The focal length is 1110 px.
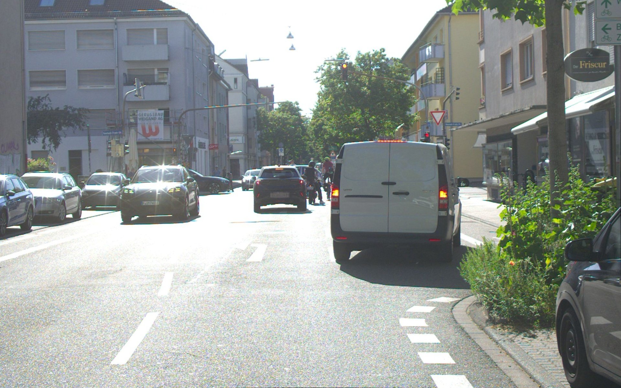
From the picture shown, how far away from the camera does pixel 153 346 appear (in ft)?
31.5

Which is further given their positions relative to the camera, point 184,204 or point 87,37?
point 87,37

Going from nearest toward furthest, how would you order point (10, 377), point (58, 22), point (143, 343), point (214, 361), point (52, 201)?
point (10, 377) → point (214, 361) → point (143, 343) → point (52, 201) → point (58, 22)

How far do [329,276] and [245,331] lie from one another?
5.29 meters

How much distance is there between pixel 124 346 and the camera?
32.1 feet

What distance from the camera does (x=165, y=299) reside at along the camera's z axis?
42.4 ft

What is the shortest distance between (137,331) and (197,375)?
2.36m

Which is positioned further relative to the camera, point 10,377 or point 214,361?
point 214,361

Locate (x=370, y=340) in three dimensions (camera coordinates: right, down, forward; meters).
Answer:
(0.55, 1.34, 9.91)

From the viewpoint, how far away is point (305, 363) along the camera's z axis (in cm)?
882

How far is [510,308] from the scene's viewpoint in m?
10.6

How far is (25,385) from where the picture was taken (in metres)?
8.02

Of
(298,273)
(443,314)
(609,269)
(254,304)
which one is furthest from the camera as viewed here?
(298,273)

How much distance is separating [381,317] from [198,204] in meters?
22.1

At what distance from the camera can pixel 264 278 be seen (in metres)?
15.4

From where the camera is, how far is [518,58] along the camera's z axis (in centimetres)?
4112

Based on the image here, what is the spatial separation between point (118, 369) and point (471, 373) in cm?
272

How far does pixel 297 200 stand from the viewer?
120 ft

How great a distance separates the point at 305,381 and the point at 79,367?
1.88 meters

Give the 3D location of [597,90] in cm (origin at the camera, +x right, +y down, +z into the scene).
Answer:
(756, -260, 2904)

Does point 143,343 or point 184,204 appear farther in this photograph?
point 184,204

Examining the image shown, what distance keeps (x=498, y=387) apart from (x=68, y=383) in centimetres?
309

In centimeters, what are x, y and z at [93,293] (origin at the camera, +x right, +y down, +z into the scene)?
(-272, 130, 1400)
